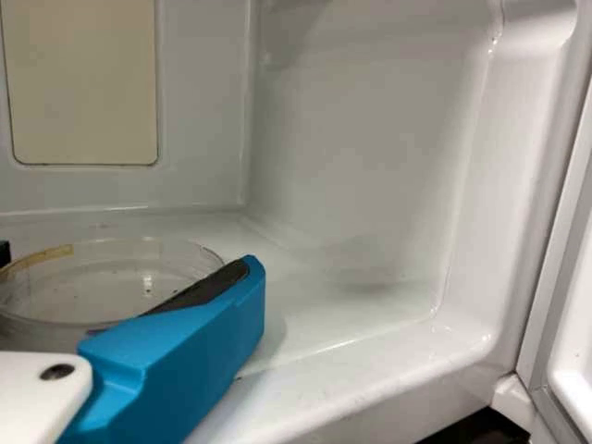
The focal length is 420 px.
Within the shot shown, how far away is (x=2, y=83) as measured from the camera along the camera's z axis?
0.24 m

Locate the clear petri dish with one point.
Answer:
(102,283)
